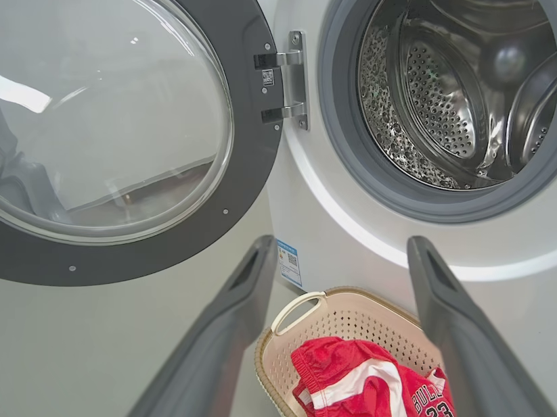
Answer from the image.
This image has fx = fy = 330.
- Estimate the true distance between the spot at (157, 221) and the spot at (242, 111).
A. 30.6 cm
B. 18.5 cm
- B
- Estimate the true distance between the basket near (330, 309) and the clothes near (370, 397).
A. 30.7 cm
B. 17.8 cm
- B
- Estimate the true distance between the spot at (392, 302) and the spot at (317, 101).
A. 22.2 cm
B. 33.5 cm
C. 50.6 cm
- B
